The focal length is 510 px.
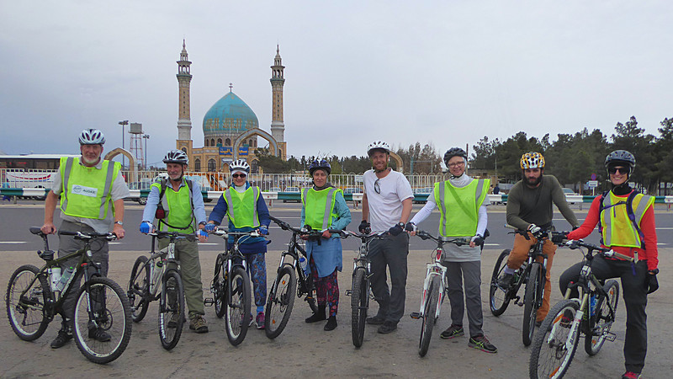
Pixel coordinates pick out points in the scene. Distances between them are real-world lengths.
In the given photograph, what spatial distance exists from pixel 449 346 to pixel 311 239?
1765mm

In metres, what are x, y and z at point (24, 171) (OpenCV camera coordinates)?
(-19.00, -1.10, 30.84)

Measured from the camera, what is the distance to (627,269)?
4152mm

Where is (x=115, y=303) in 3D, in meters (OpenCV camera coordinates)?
(-1.88, 0.97, 4.32)

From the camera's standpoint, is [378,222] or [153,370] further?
[378,222]

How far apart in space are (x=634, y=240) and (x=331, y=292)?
2.92m

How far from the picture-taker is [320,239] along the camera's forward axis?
5461 mm

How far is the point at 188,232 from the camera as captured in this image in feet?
17.8

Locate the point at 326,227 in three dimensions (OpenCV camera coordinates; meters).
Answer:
(-0.11, 0.42, 5.52)

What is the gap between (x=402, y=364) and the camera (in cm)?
441

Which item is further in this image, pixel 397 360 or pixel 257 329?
pixel 257 329

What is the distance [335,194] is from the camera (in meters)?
5.61

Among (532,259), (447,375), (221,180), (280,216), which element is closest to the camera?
(447,375)

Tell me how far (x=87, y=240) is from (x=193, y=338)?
141 cm

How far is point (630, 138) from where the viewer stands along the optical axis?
53.6 meters

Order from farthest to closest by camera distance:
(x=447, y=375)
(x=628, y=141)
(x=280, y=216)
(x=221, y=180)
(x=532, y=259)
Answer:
1. (x=628, y=141)
2. (x=221, y=180)
3. (x=280, y=216)
4. (x=532, y=259)
5. (x=447, y=375)

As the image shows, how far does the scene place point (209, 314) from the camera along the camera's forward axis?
599 cm

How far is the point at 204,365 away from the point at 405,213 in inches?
97.8

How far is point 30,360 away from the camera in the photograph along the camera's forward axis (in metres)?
4.38

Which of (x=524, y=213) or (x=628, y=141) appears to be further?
(x=628, y=141)

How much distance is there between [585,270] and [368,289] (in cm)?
198

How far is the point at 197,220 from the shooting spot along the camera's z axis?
5363 mm

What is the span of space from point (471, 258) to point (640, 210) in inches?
60.3
